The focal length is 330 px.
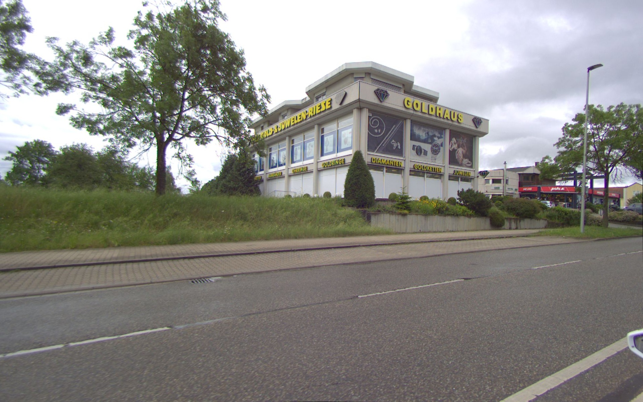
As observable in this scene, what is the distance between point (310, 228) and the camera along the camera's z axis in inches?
620

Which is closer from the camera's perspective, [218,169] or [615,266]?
[615,266]

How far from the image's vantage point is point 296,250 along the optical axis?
11.5 meters

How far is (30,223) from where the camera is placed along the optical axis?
11.9m

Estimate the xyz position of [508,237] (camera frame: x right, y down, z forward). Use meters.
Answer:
(9.68, 1.73, 17.33)

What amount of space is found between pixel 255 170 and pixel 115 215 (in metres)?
27.6

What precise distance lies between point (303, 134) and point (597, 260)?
93.8ft

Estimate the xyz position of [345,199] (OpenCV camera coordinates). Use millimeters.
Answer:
(1413, -226, 21723)

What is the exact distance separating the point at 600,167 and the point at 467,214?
423 inches

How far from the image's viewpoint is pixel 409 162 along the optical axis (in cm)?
2949

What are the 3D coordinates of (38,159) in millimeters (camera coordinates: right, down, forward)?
(-58326, -8609, 67405)

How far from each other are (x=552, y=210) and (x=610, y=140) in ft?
40.2

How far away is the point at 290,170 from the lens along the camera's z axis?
36.4 meters

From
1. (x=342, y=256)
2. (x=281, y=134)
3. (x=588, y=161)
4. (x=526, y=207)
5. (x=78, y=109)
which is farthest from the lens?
(x=281, y=134)

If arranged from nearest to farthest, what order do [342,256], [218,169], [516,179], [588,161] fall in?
[342,256]
[588,161]
[218,169]
[516,179]

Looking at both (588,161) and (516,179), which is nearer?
(588,161)

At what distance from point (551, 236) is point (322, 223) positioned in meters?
13.1

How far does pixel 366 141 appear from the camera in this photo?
26991 millimetres

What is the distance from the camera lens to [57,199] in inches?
539

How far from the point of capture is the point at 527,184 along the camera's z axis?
62609 mm

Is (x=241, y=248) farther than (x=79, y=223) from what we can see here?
No

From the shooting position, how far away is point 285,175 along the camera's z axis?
37.0 meters

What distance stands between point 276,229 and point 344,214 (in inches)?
232
